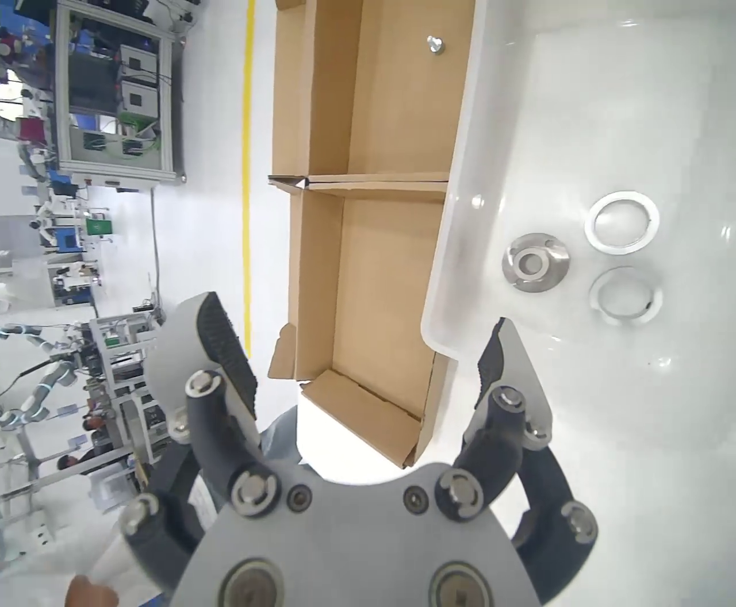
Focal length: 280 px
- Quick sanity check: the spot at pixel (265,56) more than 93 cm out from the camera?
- yes
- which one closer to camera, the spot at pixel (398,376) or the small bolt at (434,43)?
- the small bolt at (434,43)
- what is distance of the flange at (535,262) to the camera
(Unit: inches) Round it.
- 10 in
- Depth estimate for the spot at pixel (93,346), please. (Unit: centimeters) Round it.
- 295 cm
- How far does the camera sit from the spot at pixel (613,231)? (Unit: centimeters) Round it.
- 22 cm
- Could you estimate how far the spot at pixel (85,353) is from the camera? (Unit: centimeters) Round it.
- 290 cm
